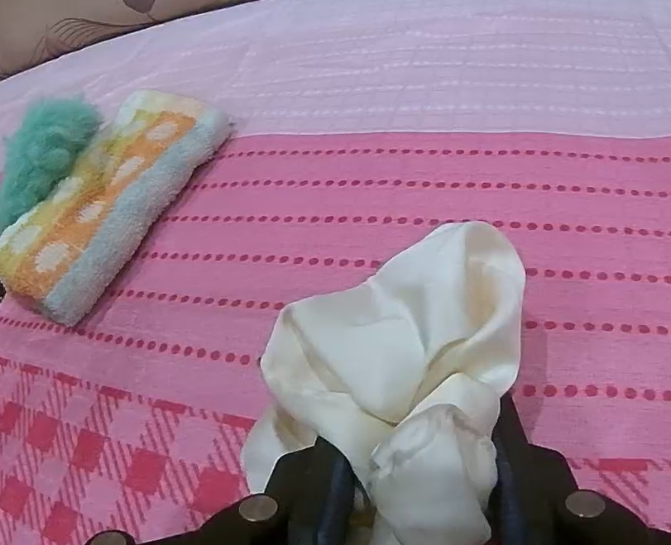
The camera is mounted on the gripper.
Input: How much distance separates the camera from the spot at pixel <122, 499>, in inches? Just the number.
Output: 5.2
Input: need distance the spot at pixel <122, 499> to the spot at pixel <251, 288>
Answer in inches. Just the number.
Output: 3.2
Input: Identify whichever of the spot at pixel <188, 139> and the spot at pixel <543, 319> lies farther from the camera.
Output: spot at pixel <188, 139>
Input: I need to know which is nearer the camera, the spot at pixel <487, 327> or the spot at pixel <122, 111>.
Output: spot at pixel <487, 327>
